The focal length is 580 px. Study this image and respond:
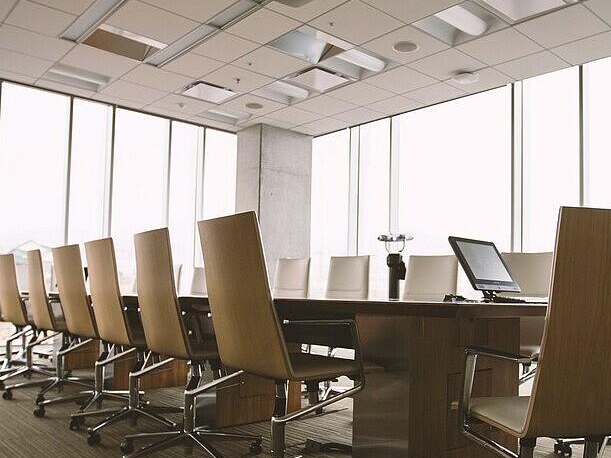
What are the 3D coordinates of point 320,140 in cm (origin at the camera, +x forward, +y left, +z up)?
(992, -29, 148)

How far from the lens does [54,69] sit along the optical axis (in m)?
7.67

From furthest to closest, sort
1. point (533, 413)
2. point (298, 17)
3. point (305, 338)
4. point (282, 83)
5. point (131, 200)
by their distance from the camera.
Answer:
point (131, 200) → point (282, 83) → point (298, 17) → point (305, 338) → point (533, 413)

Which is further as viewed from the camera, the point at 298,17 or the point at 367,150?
the point at 367,150

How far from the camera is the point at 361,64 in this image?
691 cm

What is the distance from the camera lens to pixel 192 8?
573 cm

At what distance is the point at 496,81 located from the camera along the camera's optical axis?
6977 mm

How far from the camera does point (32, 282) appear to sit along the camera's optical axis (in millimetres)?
4683

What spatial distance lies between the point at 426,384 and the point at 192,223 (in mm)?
7641

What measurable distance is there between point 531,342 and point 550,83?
4.43 metres

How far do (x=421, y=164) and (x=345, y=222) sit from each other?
1.61 metres

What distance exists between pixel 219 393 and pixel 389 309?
6.59 ft

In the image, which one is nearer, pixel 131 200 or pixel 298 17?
pixel 298 17

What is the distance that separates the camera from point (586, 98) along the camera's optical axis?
6.33m

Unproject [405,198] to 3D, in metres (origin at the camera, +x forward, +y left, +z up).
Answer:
(8.48, -1.50, 0.44)

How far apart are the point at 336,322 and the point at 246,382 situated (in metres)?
1.80

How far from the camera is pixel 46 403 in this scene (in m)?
4.03

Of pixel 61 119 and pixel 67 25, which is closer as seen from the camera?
pixel 67 25

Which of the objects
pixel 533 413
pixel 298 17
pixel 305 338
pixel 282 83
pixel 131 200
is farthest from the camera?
pixel 131 200

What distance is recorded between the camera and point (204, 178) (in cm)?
985

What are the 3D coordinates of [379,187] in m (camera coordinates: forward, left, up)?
(8.86, -1.17, 0.63)

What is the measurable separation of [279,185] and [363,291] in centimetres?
506

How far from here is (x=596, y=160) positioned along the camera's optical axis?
20.4 ft
